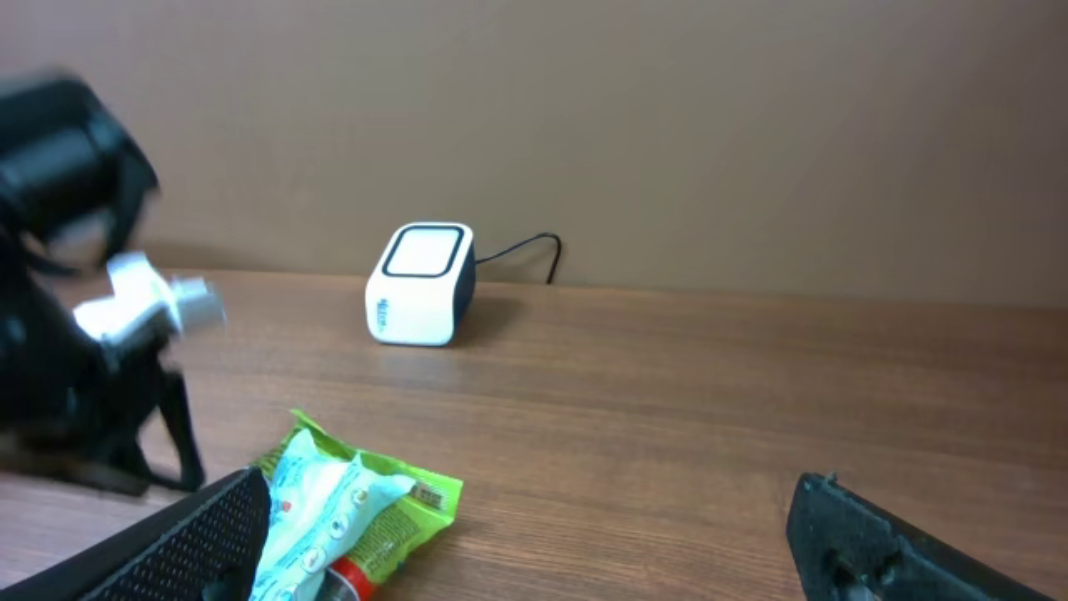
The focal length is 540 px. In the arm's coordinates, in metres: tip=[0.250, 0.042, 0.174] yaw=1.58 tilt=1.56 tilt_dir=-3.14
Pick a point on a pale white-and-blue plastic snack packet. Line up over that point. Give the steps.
Pale white-and-blue plastic snack packet: at (331, 494)
Going straight down, the gripper lands: below the picture
Offset right in the picture ≈ -0.107 m
Offset up in the picture ≈ 0.137 m
Picture right, in the arm's axes = (cos(yaw), sin(yaw)) = (cos(1.58), sin(1.58)) = (-0.009, 1.000)
Picture up, in the arm's axes = (-sin(yaw), cos(yaw)) = (-1.000, -0.009)
Move = offset right · picture right + offset up · picture up = -0.107 · (-0.009, 1.000) + 0.137 · (-1.000, -0.009) = (-0.136, -0.108) m
New position = tip + move = (0.250, 0.042) + (-0.136, -0.108) = (0.114, -0.066) m
Length of the move = √((-0.136)² + (-0.108)²) = 0.174 m
Lined up before the move (within 0.02 m)? 0.174 ≥ 0.02, so no
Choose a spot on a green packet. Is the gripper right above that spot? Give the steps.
Green packet: at (421, 515)
Going straight down, the gripper lands: below the picture
Offset right in the picture ≈ -0.066 m
Offset up in the picture ≈ 0.148 m
Picture right, in the arm's axes = (cos(yaw), sin(yaw)) = (cos(1.58), sin(1.58)) = (-0.009, 1.000)
Picture up, in the arm's axes = (-sin(yaw), cos(yaw)) = (-1.000, -0.009)
Move = offset right · picture right + offset up · picture up = -0.066 · (-0.009, 1.000) + 0.148 · (-1.000, -0.009) = (-0.147, -0.067) m
New position = tip + move = (0.250, 0.042) + (-0.147, -0.067) = (0.103, -0.025) m
Length of the move = √((-0.147)² + (-0.067)²) = 0.162 m
Lined up (within 0.02 m)? 0.162 ≥ 0.02, so no
